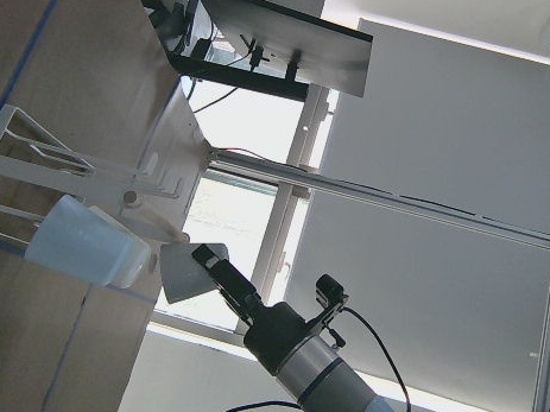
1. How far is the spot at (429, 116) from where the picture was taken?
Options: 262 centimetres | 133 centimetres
262 centimetres
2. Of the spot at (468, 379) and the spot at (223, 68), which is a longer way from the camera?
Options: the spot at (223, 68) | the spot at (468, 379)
the spot at (468, 379)
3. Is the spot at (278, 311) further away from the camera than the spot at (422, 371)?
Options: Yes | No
No
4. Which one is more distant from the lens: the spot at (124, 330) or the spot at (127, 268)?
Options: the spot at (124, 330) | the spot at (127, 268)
the spot at (124, 330)
